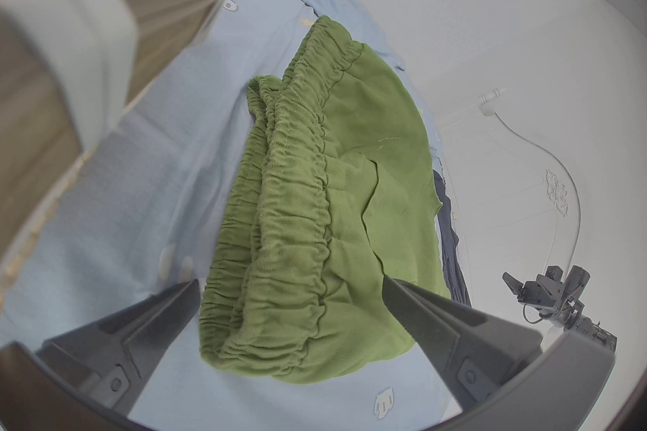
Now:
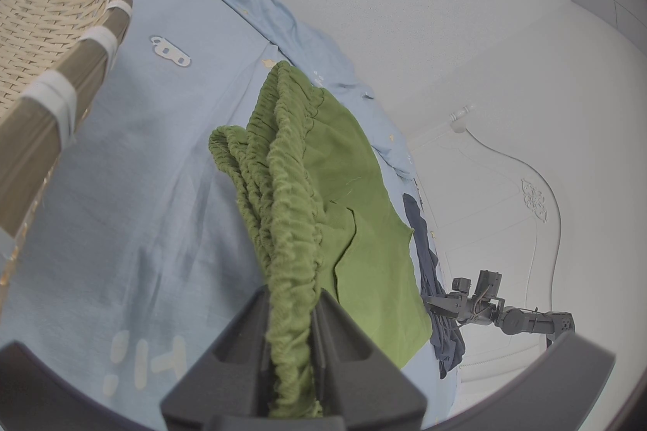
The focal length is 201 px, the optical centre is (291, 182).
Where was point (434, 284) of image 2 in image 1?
[454, 263]
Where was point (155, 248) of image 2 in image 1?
[213, 164]
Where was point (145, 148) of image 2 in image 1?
[202, 72]
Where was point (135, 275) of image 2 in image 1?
[190, 189]
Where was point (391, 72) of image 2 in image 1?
[421, 48]
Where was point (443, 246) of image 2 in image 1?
[462, 229]
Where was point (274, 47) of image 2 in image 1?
[310, 8]
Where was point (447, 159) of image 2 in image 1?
[474, 141]
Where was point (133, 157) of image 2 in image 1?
[190, 78]
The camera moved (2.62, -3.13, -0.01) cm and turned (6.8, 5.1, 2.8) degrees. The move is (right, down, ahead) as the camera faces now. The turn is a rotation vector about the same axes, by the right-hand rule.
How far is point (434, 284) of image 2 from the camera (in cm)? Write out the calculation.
Same point in image 1: (454, 263)
Lens distortion: too large to triangulate
Depth by eye ≈ 49.7 cm
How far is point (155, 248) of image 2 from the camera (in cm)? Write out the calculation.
Same point in image 1: (213, 164)
Lens distortion: too large to triangulate
Depth by eye ≈ 9.4 cm
